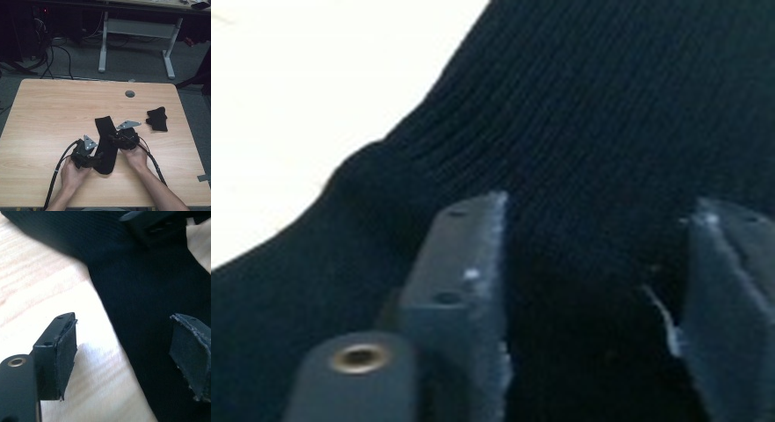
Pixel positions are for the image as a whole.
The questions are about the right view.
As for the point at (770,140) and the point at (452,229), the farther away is the point at (770,140).
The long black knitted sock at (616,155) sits 11.9 centimetres from the camera.
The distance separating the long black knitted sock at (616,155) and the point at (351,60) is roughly 6.9 centimetres.
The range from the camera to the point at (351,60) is 15.5 centimetres.
